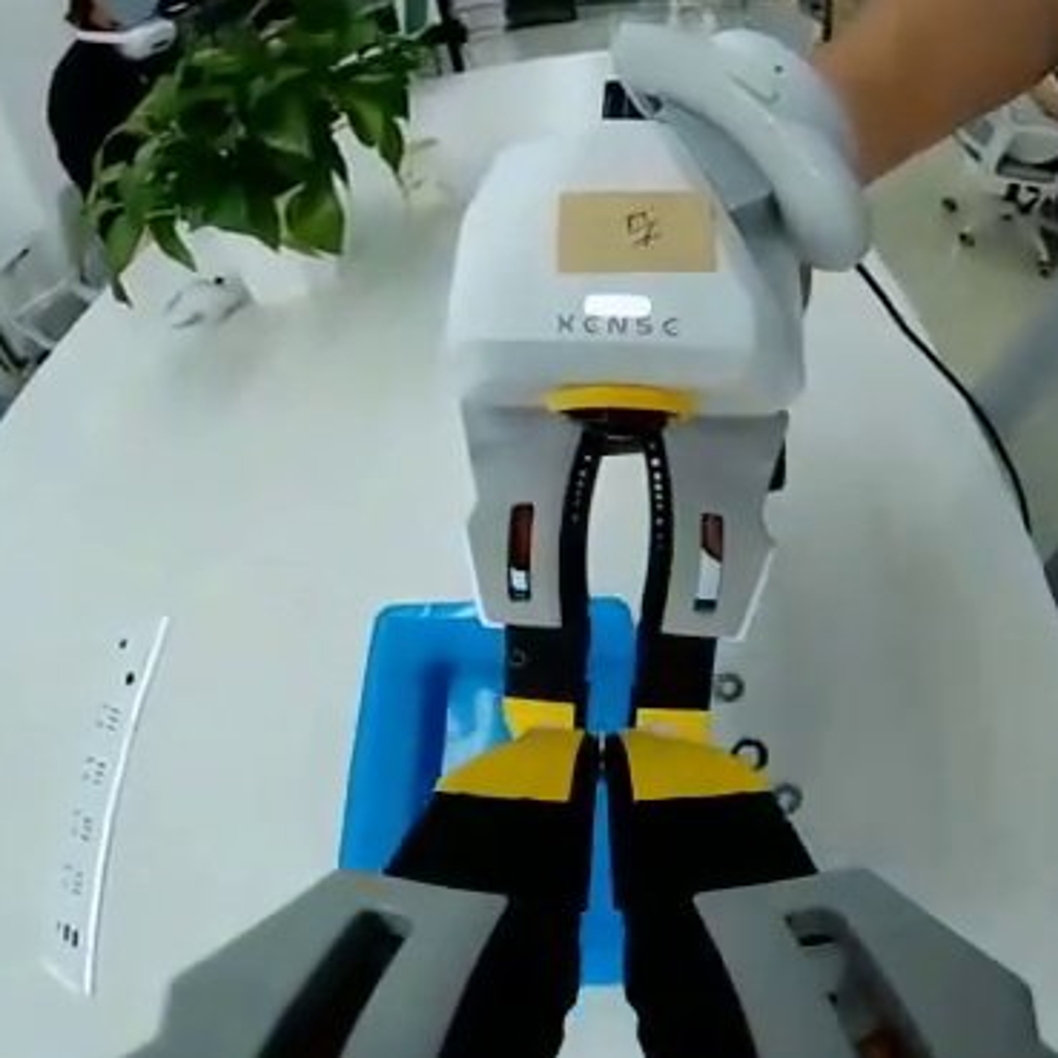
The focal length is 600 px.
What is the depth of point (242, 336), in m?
0.569
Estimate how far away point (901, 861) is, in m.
0.201
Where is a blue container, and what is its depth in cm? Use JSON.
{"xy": [434, 672], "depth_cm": 29.4}
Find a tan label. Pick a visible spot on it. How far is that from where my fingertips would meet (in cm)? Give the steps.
Where the fingertips would meet: at (609, 738), depth ≈ 11.6 cm
Tan label: at (615, 233), depth ≈ 9.2 cm
Forward = object depth − fingertip depth = 9.2 − 11.6 = -2.4 cm
Right of the fingertips ≈ 0.0 cm
Down from the fingertips ≈ -9.4 cm
Straight-line distance = √(forward² + right² + down²) = √((-2.4)² + 0.0² + (-9.4)²) = 9.7 cm
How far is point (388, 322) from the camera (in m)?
0.536
